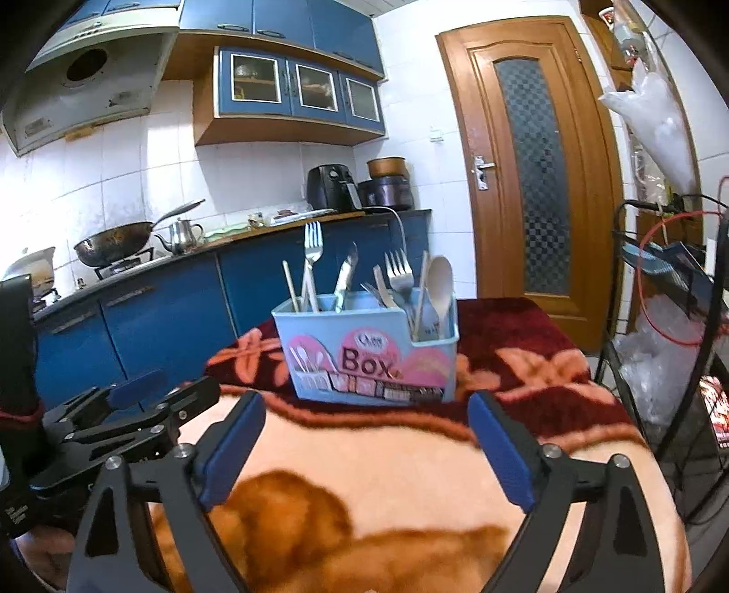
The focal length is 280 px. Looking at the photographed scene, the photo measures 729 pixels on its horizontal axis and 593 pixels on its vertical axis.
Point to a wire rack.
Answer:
(708,336)

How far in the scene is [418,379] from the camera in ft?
0.890

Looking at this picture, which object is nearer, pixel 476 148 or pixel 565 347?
pixel 565 347

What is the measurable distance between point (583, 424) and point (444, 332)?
17.7 centimetres

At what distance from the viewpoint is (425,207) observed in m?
1.569

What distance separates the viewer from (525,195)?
3.678 feet

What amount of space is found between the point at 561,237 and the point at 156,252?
187.1 cm

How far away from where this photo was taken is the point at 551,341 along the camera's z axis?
334 millimetres

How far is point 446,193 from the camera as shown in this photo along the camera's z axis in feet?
4.755

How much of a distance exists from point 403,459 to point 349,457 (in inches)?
1.85

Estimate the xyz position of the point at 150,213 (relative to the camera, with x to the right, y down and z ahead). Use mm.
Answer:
(-929, -446, 883)

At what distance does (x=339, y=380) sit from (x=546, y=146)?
1.433m

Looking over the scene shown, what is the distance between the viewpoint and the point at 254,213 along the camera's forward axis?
1274mm

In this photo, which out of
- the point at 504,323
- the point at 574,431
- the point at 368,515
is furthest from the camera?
the point at 504,323

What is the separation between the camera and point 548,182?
102.6 centimetres

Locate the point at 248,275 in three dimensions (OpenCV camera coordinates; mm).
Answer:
(-364, -128, 812)

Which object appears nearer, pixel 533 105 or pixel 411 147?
pixel 533 105

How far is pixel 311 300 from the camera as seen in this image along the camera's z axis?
324 mm
